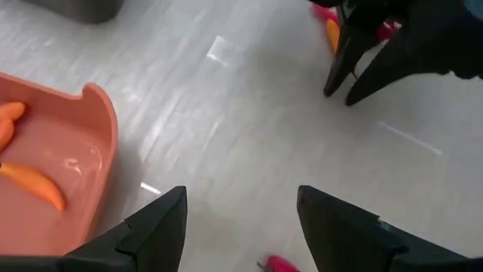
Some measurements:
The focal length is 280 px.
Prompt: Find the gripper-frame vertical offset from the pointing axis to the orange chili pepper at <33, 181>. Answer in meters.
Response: For the arm to point straight at the orange chili pepper at <33, 181>, its up/down shift in the gripper's frame is 0.029 m down.

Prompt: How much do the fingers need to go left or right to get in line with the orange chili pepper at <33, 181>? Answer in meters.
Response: Roughly 0.142 m left for the orange chili pepper at <33, 181>.

